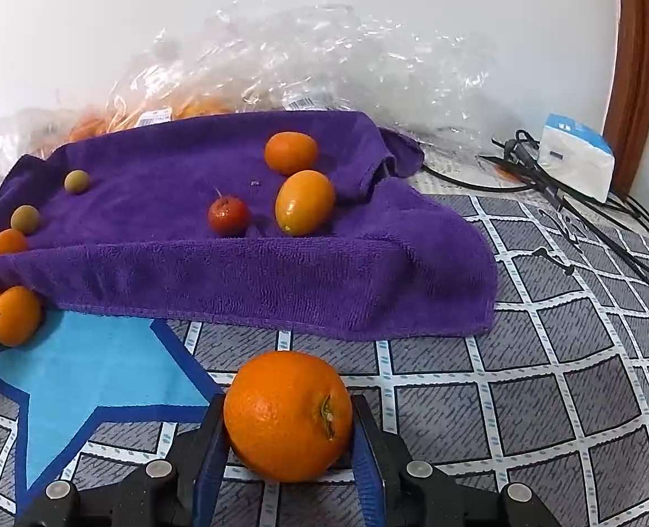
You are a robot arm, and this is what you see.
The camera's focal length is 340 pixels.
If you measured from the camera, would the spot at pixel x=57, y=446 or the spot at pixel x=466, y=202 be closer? The spot at pixel x=57, y=446.
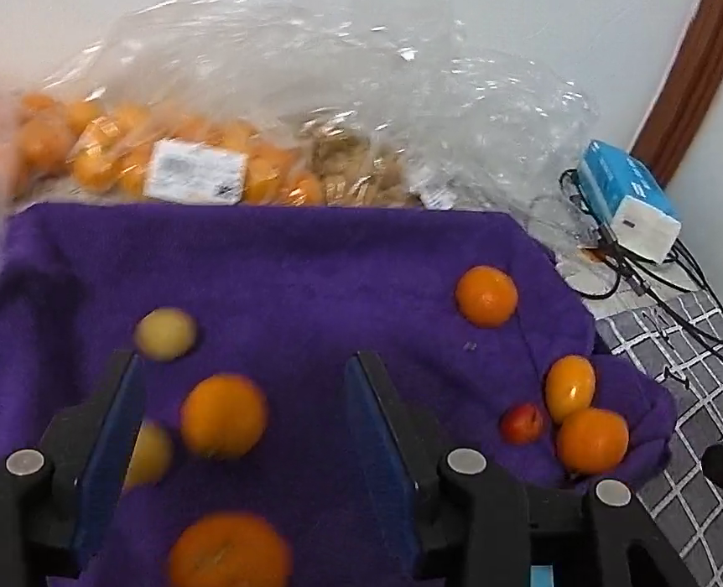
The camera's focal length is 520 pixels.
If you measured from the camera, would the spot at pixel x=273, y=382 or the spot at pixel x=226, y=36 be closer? The spot at pixel x=273, y=382.
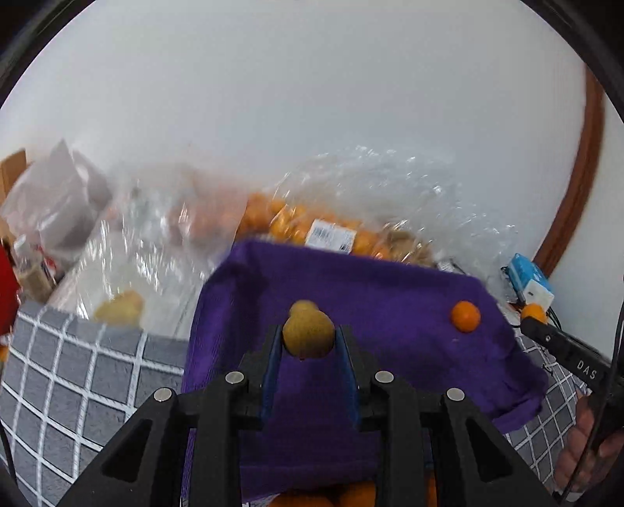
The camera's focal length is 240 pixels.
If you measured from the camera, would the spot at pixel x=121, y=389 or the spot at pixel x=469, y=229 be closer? The spot at pixel x=121, y=389.
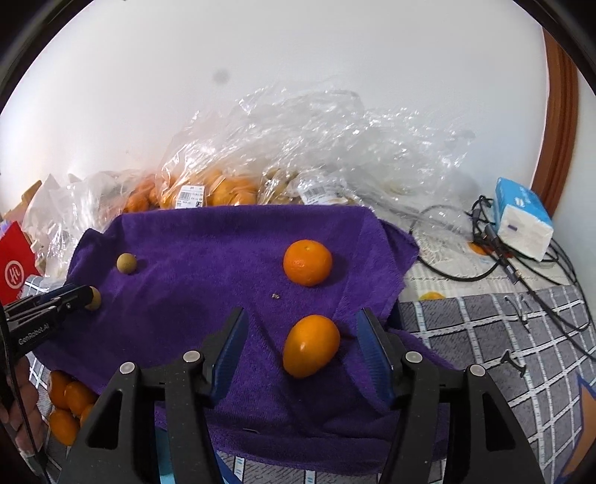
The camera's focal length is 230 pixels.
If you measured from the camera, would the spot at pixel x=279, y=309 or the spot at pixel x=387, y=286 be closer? The spot at pixel x=387, y=286.
